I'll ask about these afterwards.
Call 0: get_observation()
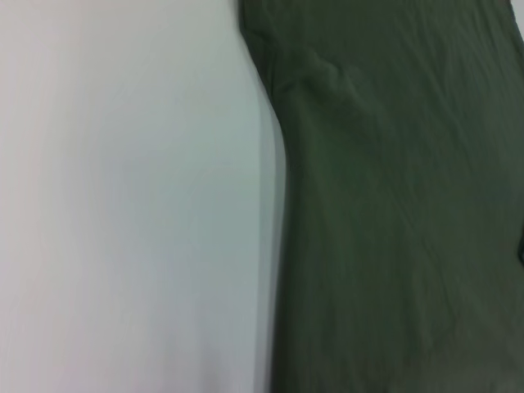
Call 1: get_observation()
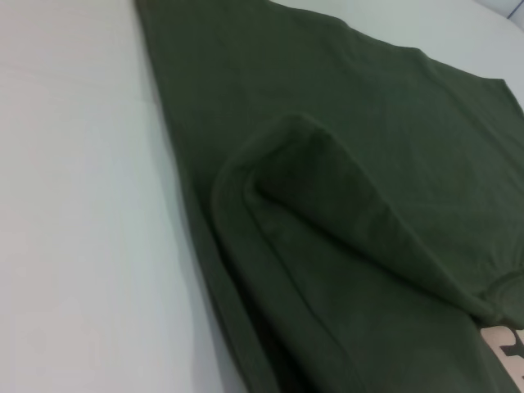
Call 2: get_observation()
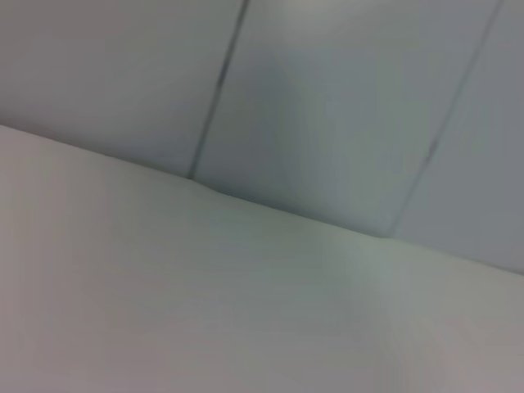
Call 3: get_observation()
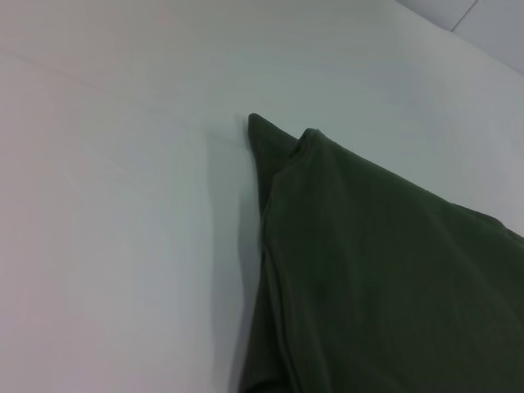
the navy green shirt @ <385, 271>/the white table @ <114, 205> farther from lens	navy green shirt
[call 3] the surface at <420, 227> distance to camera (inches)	13.8
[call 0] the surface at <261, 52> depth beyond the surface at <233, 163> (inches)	1.8
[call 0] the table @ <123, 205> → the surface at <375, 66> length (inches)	10.0
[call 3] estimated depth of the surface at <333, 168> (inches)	13.6
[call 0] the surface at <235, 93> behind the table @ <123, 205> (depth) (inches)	2.6
